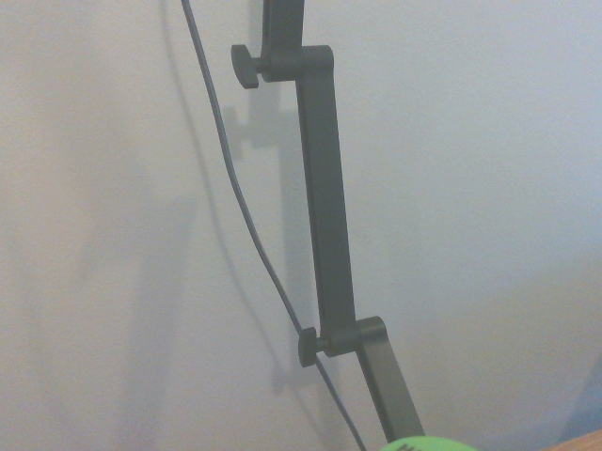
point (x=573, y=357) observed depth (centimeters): 84.9
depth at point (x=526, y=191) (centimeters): 70.2
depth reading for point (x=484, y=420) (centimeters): 83.1
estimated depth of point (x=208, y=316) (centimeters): 61.4
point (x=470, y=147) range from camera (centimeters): 65.1
